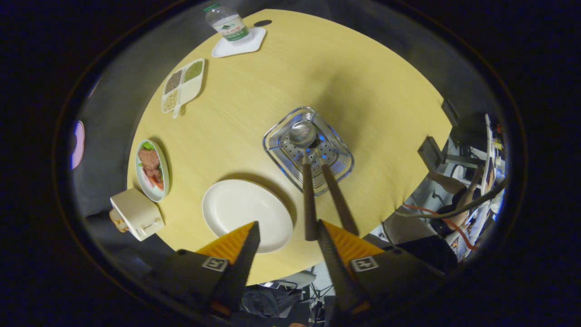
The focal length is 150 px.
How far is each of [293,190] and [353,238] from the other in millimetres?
184

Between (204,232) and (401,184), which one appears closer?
(401,184)

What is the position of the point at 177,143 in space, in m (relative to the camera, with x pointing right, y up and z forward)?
(-0.289, 0.075, 0.280)

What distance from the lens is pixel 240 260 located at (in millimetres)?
76

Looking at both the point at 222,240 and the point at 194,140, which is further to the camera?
the point at 194,140

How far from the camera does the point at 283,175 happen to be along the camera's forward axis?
27.2cm

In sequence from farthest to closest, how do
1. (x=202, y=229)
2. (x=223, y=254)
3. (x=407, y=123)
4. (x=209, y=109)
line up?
(x=202, y=229)
(x=209, y=109)
(x=407, y=123)
(x=223, y=254)

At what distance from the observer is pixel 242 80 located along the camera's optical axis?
242 mm

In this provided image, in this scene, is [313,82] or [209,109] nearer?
[313,82]

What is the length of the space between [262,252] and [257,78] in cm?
42.8

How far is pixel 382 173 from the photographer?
25.0 cm

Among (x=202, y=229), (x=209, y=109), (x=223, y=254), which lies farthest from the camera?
(x=202, y=229)

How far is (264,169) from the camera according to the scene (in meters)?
0.272

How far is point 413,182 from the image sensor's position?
0.243 metres

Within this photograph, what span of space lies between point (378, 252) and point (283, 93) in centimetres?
29.3

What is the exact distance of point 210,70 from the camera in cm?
23.9

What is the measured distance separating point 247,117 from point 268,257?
0.384 meters

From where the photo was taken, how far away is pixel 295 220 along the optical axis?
0.289 meters

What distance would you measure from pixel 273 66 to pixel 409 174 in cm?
37.8

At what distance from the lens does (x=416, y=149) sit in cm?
23.0

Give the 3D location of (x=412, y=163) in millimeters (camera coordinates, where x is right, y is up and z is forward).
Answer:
(247, 15, 237)

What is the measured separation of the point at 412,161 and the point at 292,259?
0.384 metres

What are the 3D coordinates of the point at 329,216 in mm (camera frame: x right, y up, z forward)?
(72, -109, 279)
